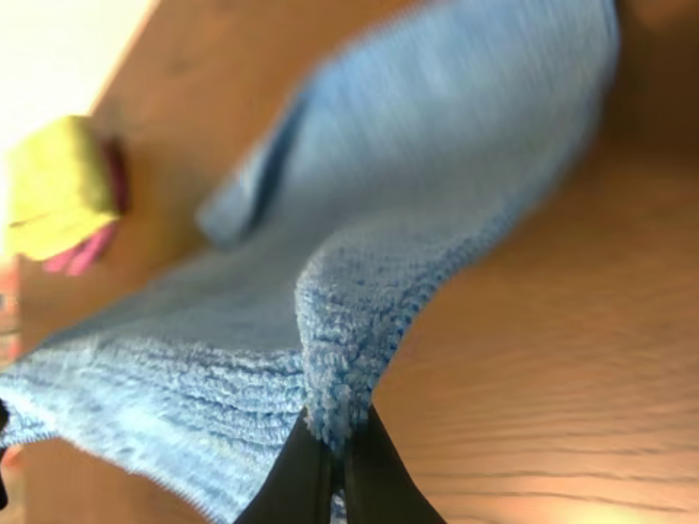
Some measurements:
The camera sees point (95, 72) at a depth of 60.7 cm.
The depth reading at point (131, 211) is 51.9 cm.
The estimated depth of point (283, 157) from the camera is 31.9 cm.
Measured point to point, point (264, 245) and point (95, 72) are 45.7 cm apart.
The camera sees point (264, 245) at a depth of 33.3 cm.
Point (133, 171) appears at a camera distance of 52.1 cm.
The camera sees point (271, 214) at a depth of 33.2 cm.
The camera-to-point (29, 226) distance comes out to 52.2 cm.
